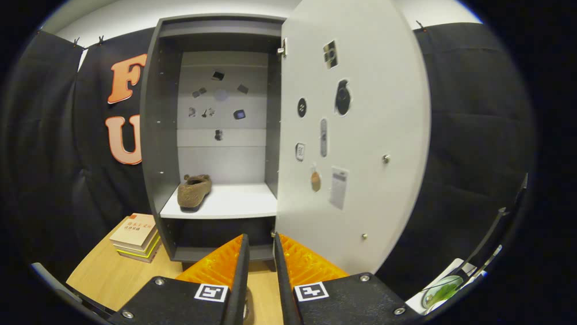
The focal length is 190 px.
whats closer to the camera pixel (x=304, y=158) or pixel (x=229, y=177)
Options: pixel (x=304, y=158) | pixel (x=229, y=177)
pixel (x=304, y=158)

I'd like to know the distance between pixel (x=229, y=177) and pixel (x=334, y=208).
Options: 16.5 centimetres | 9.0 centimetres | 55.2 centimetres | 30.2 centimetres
55.2 centimetres

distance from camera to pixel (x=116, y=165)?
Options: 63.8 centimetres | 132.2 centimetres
63.8 centimetres

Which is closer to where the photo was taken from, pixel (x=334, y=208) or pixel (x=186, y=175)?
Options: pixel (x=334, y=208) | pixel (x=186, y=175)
pixel (x=334, y=208)

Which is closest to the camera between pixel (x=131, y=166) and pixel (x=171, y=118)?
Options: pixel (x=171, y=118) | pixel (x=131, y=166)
pixel (x=171, y=118)

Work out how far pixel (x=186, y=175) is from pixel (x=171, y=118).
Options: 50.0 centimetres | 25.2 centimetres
25.2 centimetres

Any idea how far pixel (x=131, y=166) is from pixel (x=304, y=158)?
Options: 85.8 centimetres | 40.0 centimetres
85.8 centimetres

